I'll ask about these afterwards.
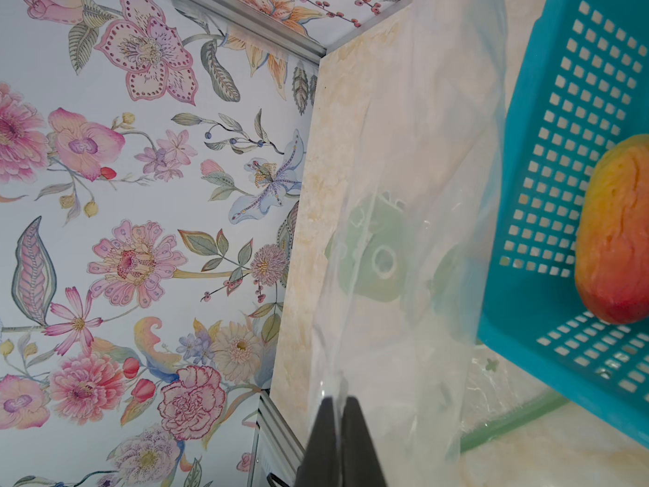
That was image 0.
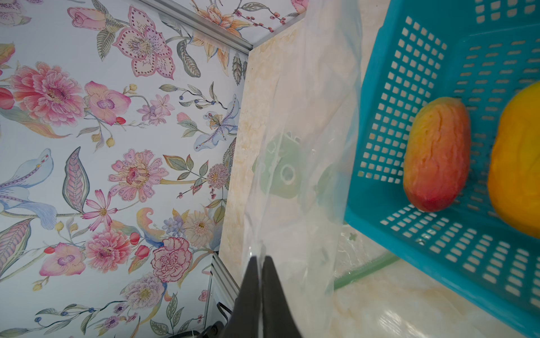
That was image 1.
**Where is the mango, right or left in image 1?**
right

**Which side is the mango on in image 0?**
right

